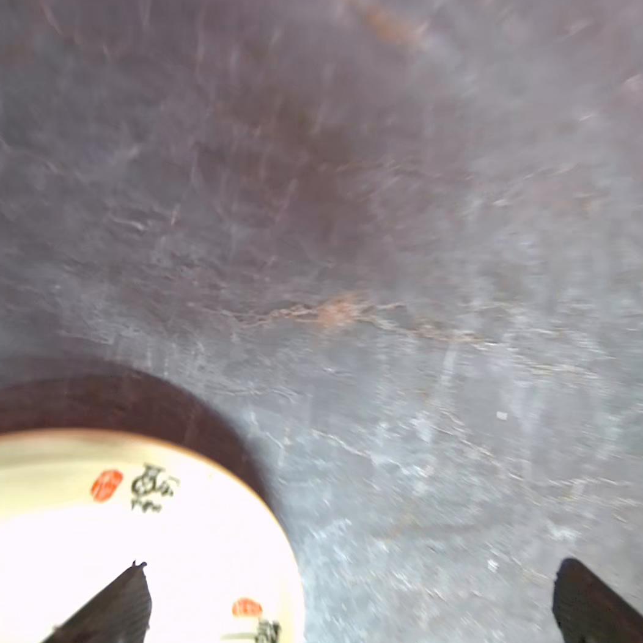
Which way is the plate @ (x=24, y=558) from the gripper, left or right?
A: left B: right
A
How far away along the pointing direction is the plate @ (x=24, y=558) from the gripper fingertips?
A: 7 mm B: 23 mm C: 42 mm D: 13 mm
B
